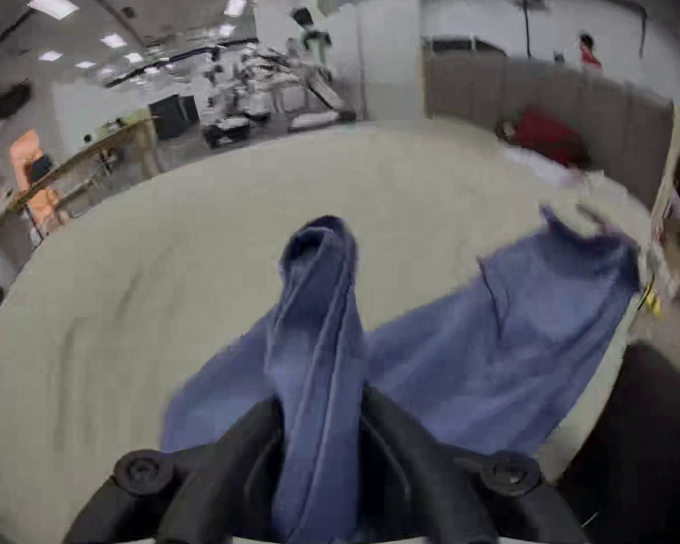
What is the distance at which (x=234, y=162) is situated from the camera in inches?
28.53

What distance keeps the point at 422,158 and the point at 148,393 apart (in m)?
0.675

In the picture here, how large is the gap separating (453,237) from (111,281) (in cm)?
56.4

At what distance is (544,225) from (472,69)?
805mm

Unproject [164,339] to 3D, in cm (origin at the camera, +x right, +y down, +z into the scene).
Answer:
(-19.5, 7.8, 22.9)

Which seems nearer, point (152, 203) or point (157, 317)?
point (157, 317)

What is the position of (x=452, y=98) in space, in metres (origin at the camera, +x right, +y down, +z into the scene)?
(0.492, -0.730, 0.830)

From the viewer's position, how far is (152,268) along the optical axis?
0.333m

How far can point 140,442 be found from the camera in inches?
5.85

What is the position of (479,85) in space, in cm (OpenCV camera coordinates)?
(54.9, -70.4, 68.5)

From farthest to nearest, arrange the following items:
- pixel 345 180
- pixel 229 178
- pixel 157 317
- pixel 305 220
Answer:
pixel 229 178 > pixel 345 180 > pixel 305 220 > pixel 157 317

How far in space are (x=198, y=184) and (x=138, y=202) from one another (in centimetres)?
25.2

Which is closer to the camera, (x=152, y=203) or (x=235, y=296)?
(x=235, y=296)

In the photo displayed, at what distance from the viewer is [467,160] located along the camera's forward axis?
530 mm

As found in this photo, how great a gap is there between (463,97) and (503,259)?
0.908 meters

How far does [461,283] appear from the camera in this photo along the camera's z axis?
258mm

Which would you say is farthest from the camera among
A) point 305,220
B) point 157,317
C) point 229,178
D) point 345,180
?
point 229,178

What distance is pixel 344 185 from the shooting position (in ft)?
1.523

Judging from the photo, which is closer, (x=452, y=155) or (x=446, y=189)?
(x=446, y=189)

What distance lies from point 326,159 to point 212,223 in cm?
34.7

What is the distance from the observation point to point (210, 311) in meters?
0.256

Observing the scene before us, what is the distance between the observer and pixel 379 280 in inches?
10.71

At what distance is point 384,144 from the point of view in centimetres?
66.8
